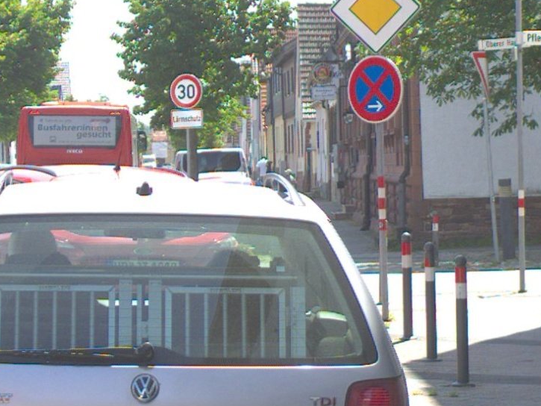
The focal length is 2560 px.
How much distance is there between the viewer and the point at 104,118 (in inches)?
2153

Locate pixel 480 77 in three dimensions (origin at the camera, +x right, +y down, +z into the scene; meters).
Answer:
(3.18, -1.89, 38.71)

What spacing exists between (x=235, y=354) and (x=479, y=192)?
3761cm

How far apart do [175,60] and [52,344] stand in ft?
124

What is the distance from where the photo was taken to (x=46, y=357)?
284 inches

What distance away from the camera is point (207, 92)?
4455 centimetres

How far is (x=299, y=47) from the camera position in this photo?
46065mm

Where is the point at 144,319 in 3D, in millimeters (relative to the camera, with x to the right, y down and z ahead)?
(-366, 336, 7409)

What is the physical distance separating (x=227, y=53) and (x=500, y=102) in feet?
16.0

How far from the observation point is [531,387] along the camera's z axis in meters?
16.6

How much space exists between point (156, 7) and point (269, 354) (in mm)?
37860

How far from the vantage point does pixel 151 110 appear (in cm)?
5476

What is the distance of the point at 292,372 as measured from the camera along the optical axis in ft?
24.1

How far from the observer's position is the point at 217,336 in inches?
296

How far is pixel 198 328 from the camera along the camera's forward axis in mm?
7562

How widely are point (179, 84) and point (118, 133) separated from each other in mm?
9193

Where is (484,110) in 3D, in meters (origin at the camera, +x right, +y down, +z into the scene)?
(3.75, -1.61, 44.84)

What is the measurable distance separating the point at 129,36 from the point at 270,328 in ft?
125
